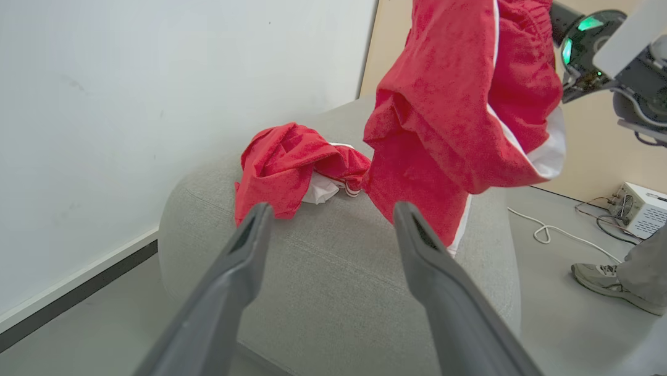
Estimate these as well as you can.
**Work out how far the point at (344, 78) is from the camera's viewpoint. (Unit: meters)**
Its depth is about 1.526 meters.

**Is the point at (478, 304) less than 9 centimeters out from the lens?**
Yes.

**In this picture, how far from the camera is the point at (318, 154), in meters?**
That's 0.400 meters.

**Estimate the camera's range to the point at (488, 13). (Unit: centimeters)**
I'd estimate 19.4 centimeters.

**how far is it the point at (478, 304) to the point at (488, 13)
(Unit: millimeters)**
Just about 200 millimeters.

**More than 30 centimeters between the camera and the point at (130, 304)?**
Yes.

